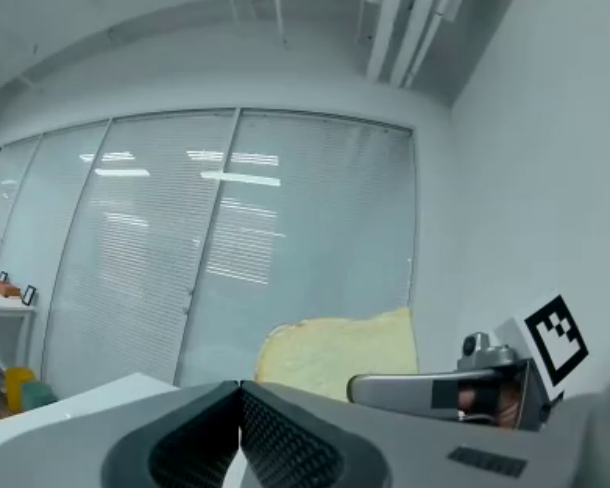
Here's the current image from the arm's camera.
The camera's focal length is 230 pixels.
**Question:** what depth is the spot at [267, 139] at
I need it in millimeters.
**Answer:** 1345

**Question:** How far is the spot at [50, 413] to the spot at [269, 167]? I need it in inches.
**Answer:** 56.5

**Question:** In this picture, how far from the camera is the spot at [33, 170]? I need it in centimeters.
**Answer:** 121.7

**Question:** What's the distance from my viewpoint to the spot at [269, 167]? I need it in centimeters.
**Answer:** 129.9

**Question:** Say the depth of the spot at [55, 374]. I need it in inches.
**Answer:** 33.7

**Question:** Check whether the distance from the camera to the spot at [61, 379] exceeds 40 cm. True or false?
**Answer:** true

